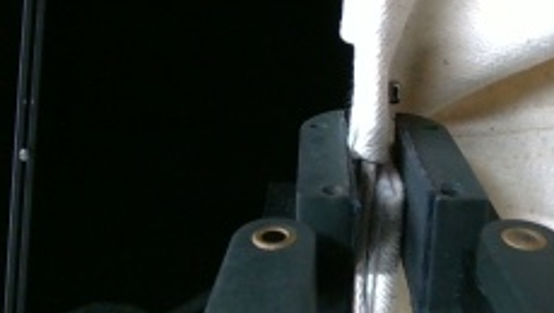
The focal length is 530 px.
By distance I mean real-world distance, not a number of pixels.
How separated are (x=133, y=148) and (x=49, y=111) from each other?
176 millimetres

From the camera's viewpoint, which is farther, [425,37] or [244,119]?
[244,119]

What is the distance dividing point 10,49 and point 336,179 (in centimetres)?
109.5

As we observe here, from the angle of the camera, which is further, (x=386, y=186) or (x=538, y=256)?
(x=386, y=186)

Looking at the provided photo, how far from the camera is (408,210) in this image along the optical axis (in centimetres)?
9.1

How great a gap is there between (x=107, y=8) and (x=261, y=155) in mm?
454

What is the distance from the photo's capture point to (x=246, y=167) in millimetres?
1227

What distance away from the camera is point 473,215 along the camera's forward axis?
77 millimetres

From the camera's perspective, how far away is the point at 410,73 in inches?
5.47

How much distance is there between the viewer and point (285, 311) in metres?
0.062

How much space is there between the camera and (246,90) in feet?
3.858

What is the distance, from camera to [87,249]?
3.844ft

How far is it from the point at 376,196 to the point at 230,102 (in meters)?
1.093

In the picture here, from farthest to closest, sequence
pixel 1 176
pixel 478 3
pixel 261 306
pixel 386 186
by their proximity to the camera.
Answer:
pixel 1 176
pixel 478 3
pixel 386 186
pixel 261 306

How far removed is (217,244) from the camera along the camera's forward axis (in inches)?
49.73

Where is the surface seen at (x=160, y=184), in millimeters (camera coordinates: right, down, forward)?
(-251, 59, 1180)

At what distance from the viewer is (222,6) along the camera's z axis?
3.651ft

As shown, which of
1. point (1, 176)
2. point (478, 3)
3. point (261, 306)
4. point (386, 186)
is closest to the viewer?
point (261, 306)

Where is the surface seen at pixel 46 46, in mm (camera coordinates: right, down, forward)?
(-443, -215, 1046)

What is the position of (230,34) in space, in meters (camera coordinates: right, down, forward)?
(-0.099, -0.264, 1.134)

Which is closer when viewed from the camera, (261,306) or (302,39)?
(261,306)

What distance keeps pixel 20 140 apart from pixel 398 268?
1.108m

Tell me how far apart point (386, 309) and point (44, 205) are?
1.138 m
